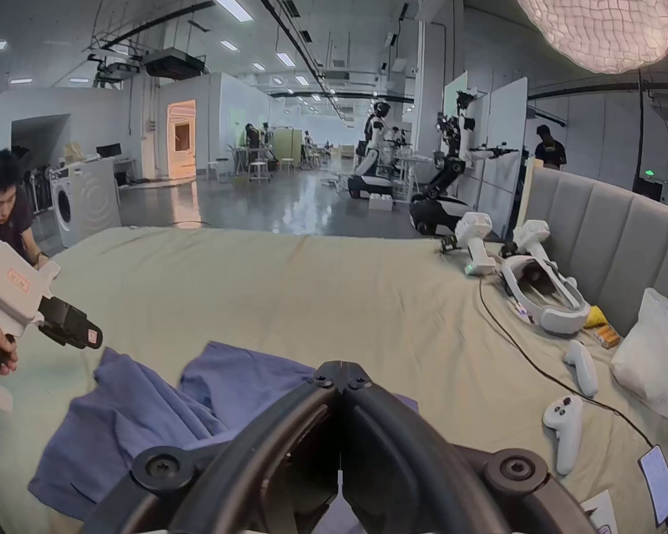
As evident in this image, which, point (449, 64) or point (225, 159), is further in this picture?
point (225, 159)

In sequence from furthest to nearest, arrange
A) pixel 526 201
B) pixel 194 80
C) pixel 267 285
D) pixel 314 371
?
pixel 194 80, pixel 526 201, pixel 267 285, pixel 314 371

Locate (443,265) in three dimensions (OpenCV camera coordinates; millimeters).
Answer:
(343, -3, 756)

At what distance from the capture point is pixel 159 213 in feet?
10.272

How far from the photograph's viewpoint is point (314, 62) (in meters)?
5.590

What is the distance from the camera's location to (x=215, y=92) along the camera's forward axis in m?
5.212

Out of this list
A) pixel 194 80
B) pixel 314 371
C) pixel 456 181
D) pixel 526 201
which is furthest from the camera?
pixel 194 80

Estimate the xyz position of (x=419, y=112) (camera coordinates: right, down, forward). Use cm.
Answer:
(186.6, -336.8, 472.9)

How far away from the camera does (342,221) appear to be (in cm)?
289.9

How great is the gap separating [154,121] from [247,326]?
26.621 ft

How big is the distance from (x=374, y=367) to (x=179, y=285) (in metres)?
0.501

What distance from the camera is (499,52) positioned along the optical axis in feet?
12.910

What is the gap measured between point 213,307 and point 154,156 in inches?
309.30

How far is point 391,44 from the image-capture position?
4793mm

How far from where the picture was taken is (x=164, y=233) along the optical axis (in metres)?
0.908

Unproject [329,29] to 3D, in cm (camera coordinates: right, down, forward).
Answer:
(-19.2, -617.0, 474.6)

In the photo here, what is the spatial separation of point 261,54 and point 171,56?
2.481m

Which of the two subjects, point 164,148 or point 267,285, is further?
point 164,148

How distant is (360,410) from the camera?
8.1 cm

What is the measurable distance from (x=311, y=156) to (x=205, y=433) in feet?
21.631

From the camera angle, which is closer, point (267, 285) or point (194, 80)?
point (267, 285)

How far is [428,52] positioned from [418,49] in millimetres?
336

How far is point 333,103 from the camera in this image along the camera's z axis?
19.132 ft
